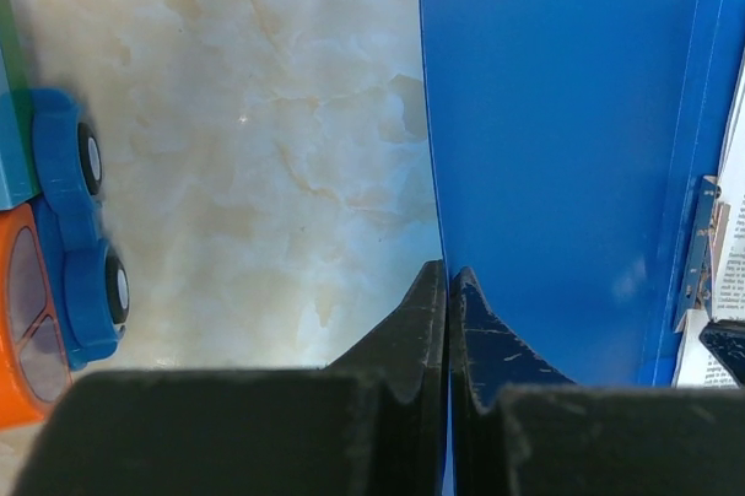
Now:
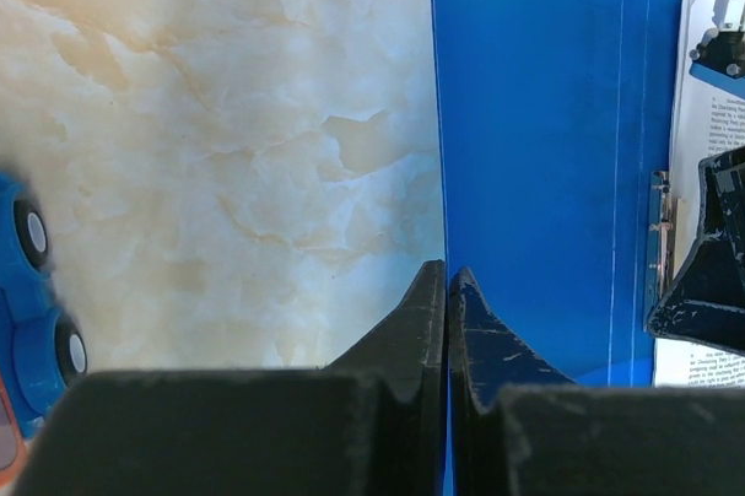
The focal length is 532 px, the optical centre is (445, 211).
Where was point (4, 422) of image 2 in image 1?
[56, 353]
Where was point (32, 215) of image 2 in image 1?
[91, 140]
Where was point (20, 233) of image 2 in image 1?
[82, 158]
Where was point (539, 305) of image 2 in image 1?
[572, 291]
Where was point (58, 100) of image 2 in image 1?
[125, 20]
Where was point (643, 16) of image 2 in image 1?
[715, 16]
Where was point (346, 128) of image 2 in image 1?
[413, 89]
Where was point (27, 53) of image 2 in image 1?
out of view
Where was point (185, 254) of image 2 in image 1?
[237, 199]
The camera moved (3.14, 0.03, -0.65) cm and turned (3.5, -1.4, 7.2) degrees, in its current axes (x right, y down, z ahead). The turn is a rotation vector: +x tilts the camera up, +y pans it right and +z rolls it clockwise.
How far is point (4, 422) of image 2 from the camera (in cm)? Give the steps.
Match in image 1: (56, 353)
Lens distortion: too large to triangulate
Estimated depth ~ 16.4 cm
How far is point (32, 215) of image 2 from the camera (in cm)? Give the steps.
Match in image 1: (91, 140)
Lens distortion: small
Corrected for the turn = (91, 140) rotated by (-3.5, 1.4, -7.2) degrees = (107, 217)
Disparity in x = 107 - 32 = 75 px
Pixels from centre = 107 - 445 = -338 px
Depth = (focal length * move right - pixels from centre * move ahead) / disparity = (532 * 3.14 - (-338) * (-0.65)) / 75 = (1670.48 - 219.7) / 75 = 1450.78 / 75 = 19.3 cm
